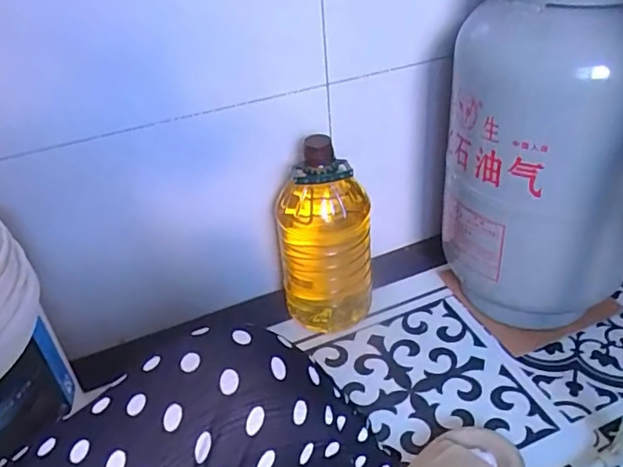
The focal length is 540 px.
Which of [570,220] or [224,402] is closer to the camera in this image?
[224,402]

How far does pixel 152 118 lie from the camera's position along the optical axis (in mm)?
794

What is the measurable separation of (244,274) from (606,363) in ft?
2.141

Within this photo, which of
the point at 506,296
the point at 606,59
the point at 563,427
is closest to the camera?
the point at 606,59

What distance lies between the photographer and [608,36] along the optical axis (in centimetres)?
60.9

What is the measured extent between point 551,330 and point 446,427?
0.259 metres

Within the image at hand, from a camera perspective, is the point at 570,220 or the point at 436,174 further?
the point at 436,174

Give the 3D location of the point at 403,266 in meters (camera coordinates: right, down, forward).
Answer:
(0.187, 0.067, 1.081)

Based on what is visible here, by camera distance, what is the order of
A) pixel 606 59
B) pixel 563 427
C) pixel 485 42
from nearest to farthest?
1. pixel 606 59
2. pixel 485 42
3. pixel 563 427

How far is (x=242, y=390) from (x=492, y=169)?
20.97 inches

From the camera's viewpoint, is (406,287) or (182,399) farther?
(406,287)

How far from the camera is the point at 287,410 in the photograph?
0.352 metres

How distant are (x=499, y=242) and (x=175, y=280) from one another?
609 mm

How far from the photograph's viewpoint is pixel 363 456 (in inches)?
17.79

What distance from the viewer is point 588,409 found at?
0.800m

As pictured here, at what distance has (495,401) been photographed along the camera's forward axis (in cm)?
82.0

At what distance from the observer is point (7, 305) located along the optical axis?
1.978ft

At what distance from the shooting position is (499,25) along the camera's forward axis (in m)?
0.678

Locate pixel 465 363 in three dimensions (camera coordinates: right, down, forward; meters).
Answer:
(0.255, 0.216, 0.882)

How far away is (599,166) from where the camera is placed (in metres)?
0.666

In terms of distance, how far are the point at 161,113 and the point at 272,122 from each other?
0.581 feet

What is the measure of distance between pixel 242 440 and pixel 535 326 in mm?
704

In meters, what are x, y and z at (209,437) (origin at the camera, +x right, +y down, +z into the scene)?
(-0.062, 0.124, 0.328)
